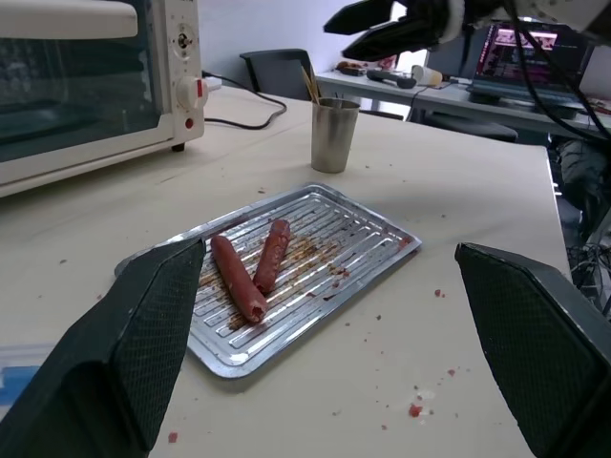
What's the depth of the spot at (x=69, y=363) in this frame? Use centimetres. 5.7
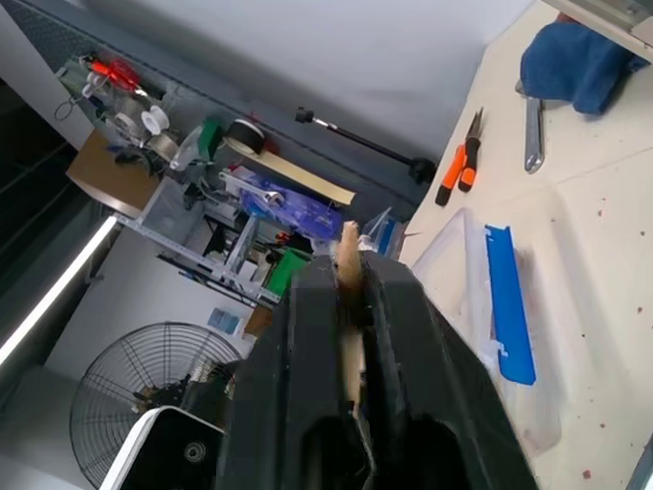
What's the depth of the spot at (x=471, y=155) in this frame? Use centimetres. 63.2
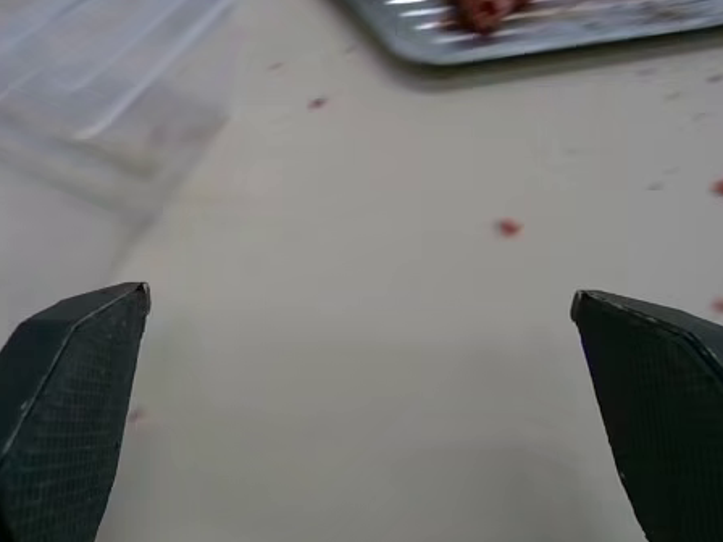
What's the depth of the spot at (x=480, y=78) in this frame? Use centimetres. 20.0
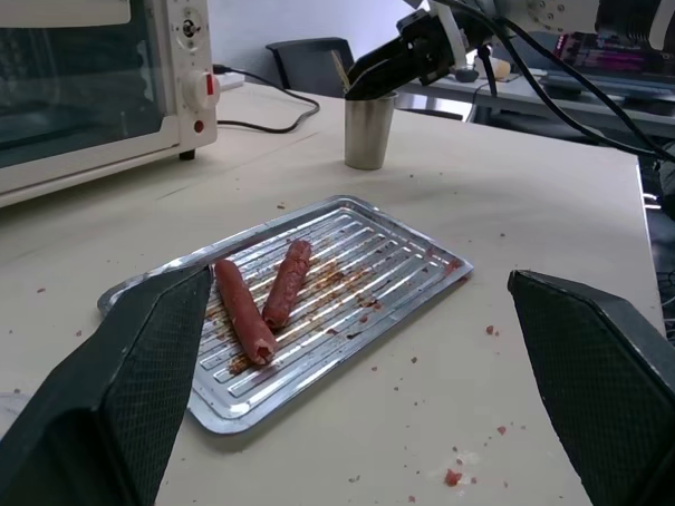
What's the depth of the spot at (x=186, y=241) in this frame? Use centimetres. 33.3
